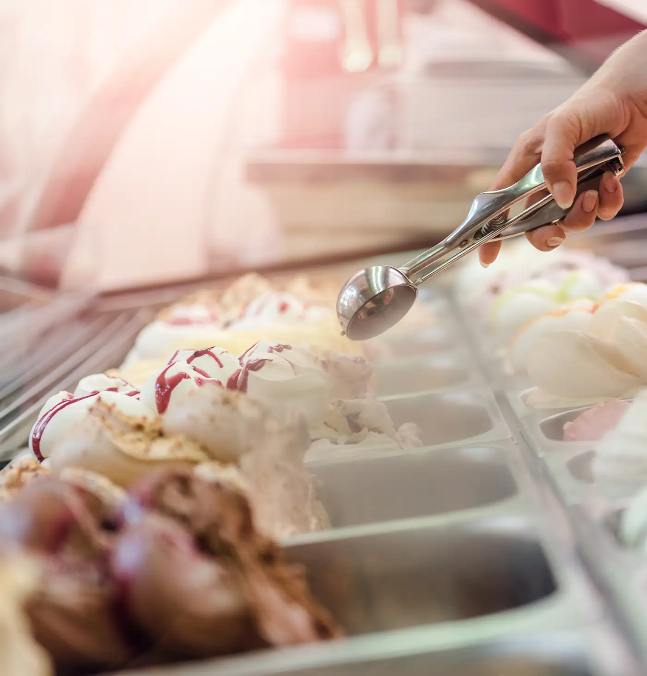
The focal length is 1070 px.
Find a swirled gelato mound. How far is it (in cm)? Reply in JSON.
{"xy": [198, 445], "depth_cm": 54.9}
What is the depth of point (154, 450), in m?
0.545
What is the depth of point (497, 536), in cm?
53.7
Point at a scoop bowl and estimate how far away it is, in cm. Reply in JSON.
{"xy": [374, 301], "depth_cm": 66.8}
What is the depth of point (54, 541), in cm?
47.3
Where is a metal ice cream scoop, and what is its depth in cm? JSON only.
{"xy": [479, 228], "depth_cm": 65.3}
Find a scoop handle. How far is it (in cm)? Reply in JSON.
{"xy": [546, 205], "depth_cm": 69.9}
